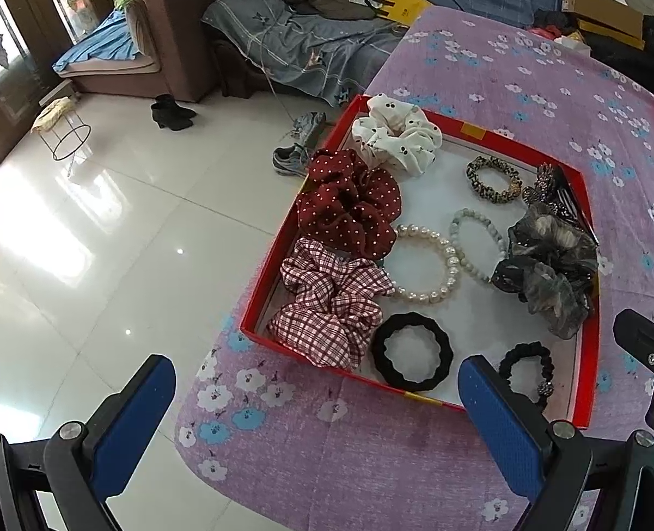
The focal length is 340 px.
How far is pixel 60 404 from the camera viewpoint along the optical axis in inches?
37.12

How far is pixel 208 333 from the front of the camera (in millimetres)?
1064

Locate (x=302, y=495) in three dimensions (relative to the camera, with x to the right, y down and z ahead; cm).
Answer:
(-1.5, 15.4, 18.5)

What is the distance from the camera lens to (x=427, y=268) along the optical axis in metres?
0.253

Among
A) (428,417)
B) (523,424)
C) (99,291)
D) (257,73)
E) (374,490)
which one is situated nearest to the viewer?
(523,424)

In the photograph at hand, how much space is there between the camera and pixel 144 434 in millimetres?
79

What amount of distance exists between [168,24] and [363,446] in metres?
1.758

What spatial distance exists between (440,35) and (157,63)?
1.606m

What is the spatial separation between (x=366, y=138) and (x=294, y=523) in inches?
12.16

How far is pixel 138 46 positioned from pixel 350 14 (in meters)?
1.109

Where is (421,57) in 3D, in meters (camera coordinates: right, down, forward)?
(0.143, -0.310, 0.418)

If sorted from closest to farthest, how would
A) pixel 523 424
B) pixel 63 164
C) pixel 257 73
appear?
pixel 523 424 → pixel 257 73 → pixel 63 164

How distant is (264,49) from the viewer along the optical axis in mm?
1237

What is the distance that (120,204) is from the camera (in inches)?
53.88

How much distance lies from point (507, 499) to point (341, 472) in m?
0.126

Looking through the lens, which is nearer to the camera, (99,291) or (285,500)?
(285,500)

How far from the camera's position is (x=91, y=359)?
103.2cm

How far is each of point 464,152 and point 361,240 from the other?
17.7 centimetres

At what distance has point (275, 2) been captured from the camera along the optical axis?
1.270 m

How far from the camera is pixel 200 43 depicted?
1358 mm

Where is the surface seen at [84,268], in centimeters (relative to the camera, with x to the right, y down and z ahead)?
(-109.2, 1.8, 122.1)

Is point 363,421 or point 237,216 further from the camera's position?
point 237,216

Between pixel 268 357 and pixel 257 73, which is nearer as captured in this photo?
pixel 268 357
